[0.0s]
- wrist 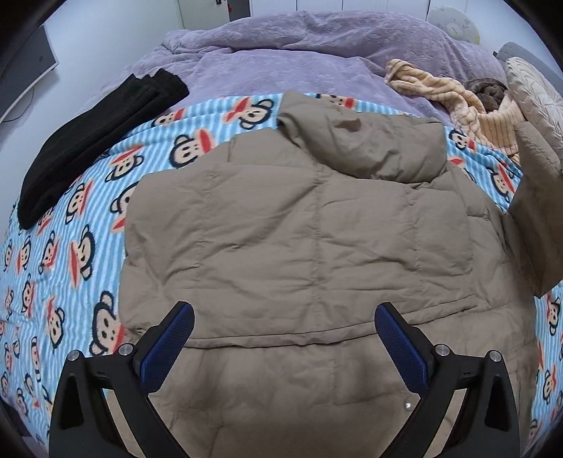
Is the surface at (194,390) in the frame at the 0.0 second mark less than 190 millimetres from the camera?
Yes.
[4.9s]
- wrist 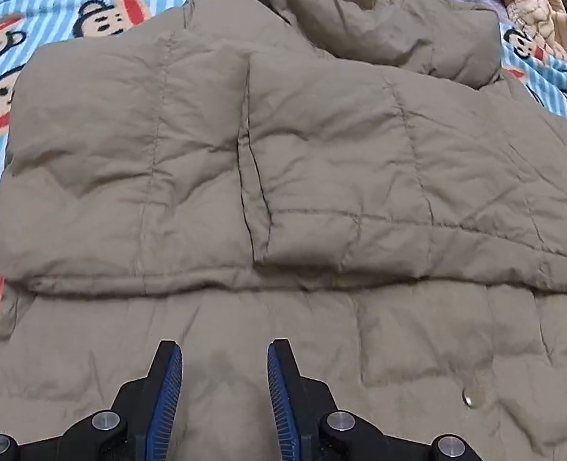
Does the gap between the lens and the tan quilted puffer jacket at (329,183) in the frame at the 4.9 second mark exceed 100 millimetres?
Yes.
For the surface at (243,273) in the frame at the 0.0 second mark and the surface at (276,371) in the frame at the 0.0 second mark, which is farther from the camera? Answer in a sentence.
That would be the surface at (243,273) in the frame at the 0.0 second mark.
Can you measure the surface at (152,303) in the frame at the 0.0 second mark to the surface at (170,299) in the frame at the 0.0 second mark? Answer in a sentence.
I get 17 millimetres.
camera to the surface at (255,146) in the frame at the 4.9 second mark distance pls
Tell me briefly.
About 198 millimetres from the camera.
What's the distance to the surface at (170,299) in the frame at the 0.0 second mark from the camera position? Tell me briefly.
161 millimetres or so.
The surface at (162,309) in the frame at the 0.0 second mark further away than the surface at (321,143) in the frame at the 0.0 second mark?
No.
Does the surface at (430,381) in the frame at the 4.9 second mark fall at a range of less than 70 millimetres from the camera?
No.
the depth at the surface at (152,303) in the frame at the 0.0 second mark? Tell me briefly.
Somewhere near 156 millimetres.
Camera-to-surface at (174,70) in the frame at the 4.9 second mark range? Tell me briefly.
Somewhere near 197 millimetres.
